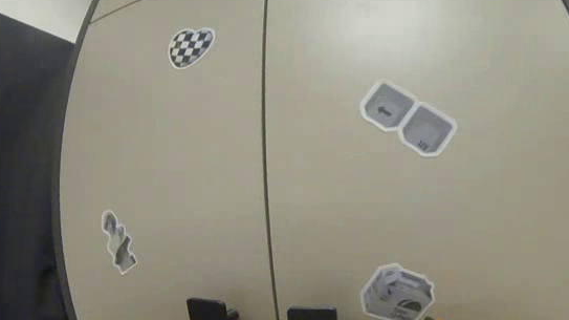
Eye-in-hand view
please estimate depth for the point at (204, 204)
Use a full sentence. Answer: The distance between the camera and the point at (204, 204) comes out to 9.9 inches.
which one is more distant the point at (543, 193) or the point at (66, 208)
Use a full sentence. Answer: Of the point at (543, 193) and the point at (66, 208), the one farther from the camera is the point at (66, 208).
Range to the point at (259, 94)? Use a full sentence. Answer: The camera sees the point at (259, 94) at a depth of 9.9 inches.
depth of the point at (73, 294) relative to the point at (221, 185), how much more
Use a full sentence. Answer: Relative to the point at (221, 185), the point at (73, 294) is further back by 2.0 inches.
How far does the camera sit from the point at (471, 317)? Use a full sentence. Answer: The point at (471, 317) lies at roughly 6.8 inches from the camera.
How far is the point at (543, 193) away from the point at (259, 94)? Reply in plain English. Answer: Straight-line distance, the point at (543, 193) to the point at (259, 94): 8.5 inches.
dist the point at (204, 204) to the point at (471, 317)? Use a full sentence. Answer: The point at (204, 204) and the point at (471, 317) are 8.3 inches apart.
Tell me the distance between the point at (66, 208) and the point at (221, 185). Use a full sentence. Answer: Measured point to point, the point at (66, 208) and the point at (221, 185) are 8.4 inches apart.
